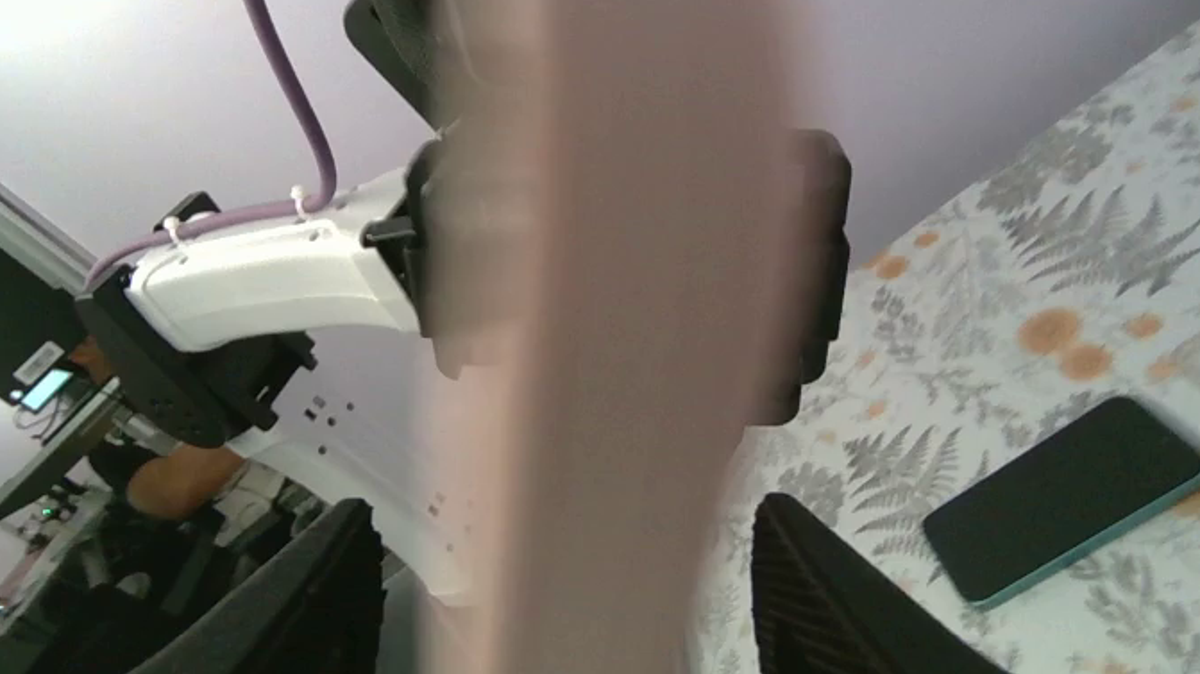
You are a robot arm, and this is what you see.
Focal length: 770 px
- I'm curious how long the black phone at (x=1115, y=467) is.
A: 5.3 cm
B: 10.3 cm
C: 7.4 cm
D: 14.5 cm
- D
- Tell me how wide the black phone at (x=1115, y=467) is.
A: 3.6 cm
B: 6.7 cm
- B
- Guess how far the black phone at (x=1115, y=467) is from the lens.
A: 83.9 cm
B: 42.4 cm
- B
